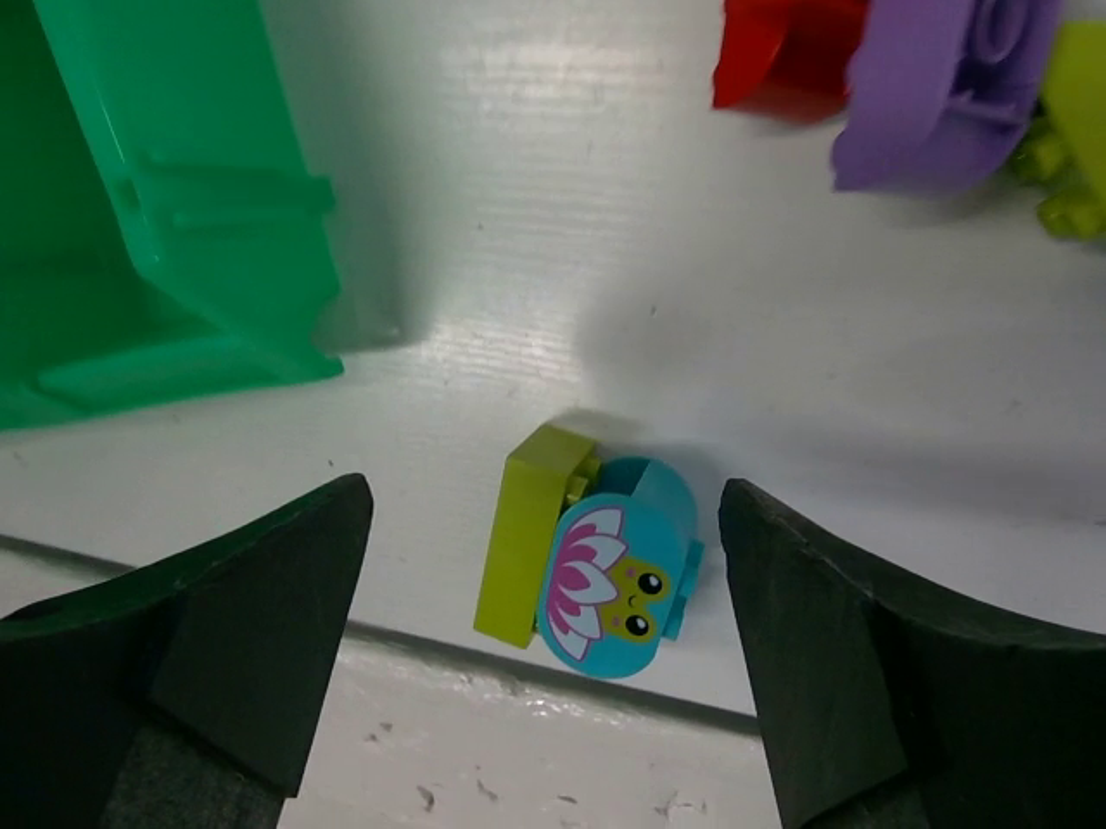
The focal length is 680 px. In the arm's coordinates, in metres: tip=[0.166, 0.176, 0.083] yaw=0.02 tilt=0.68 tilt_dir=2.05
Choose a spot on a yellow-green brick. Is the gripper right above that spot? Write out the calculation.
Yellow-green brick: at (545, 536)
Going straight down, the gripper lands at: (630, 409)
Gap right in the image: about -0.017 m
Gap up in the image: about -0.033 m
Image right, in the arm's axes = (cos(yaw), sin(yaw)) = (cos(0.02), sin(0.02)) = (1.000, 0.020)
Image up, in the arm's axes = (-sin(yaw), cos(yaw)) = (-0.020, 1.000)
Move = gap right * image right + gap up * image up = -0.017 * (1.000, 0.020) + (-0.033) * (-0.020, 1.000) = (-0.016, -0.033) m
New position = tip + move = (0.166, 0.176) + (-0.016, -0.033) = (0.150, 0.143) m
Distance to move = sqrt((-0.016)^2 + (-0.033)^2) = 0.037 m
Lined up (within 0.02 m)? 0.037 >= 0.02, so no
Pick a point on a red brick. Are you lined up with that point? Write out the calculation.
Red brick: at (787, 44)
Going straight down, the gripper lands at: (630, 409)
Gap right in the image: about 0.043 m
Gap up in the image: about 0.094 m
Image right, in the arm's axes = (cos(yaw), sin(yaw)) = (cos(0.02), sin(0.02)) = (1.000, 0.020)
Image up, in the arm's axes = (-sin(yaw), cos(yaw)) = (-0.020, 1.000)
Move = gap right * image right + gap up * image up = 0.043 * (1.000, 0.020) + 0.094 * (-0.020, 1.000) = (0.041, 0.095) m
New position = tip + move = (0.166, 0.176) + (0.041, 0.095) = (0.207, 0.271) m
Distance to move = sqrt(0.041^2 + 0.095^2) = 0.103 m
Lined up (within 0.02 m)? 0.103 >= 0.02, so no
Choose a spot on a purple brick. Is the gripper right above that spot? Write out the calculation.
Purple brick: at (942, 78)
Going straight down, the gripper lands at: (630, 409)
Gap right in the image: about 0.071 m
Gap up in the image: about 0.083 m
Image right, in the arm's axes = (cos(yaw), sin(yaw)) = (cos(0.02), sin(0.02)) = (1.000, 0.020)
Image up, in the arm's axes = (-sin(yaw), cos(yaw)) = (-0.020, 1.000)
Move = gap right * image right + gap up * image up = 0.071 * (1.000, 0.020) + 0.083 * (-0.020, 1.000) = (0.069, 0.084) m
New position = tip + move = (0.166, 0.176) + (0.069, 0.084) = (0.235, 0.260) m
Distance to move = sqrt(0.069^2 + 0.084^2) = 0.109 m
Lined up (within 0.02 m)? 0.109 >= 0.02, so no
